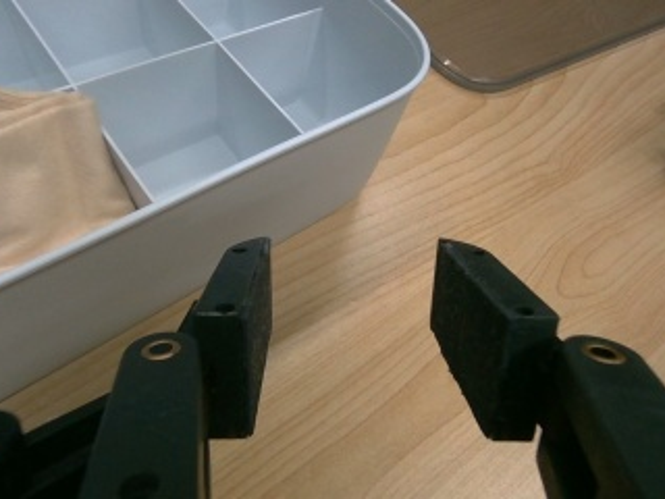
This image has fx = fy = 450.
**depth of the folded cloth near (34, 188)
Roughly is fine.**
15cm.

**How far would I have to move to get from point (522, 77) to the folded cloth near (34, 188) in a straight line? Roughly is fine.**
30cm.

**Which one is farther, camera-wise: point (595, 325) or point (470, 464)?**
Point (595, 325).

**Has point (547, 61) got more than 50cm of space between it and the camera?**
No.

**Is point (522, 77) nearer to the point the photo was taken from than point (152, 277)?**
No.

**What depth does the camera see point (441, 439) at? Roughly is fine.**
18cm.

